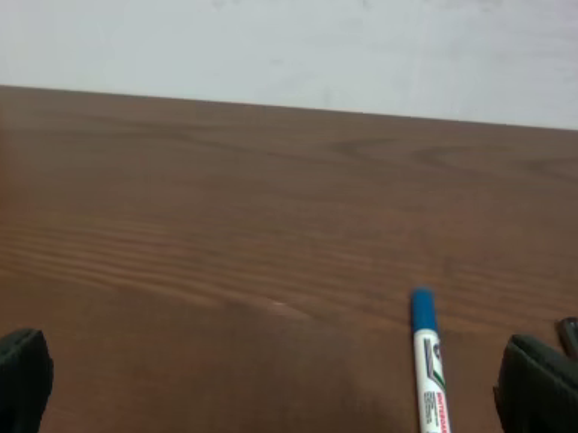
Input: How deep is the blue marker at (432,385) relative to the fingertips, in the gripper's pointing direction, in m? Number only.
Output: 0.117
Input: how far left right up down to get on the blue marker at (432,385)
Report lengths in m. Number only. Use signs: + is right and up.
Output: (0.088, -0.141)
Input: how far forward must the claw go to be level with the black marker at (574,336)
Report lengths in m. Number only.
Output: 0.157
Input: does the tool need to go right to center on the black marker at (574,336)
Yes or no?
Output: yes
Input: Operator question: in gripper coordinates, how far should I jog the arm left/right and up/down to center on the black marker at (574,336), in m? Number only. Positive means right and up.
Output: (0.189, -0.143)
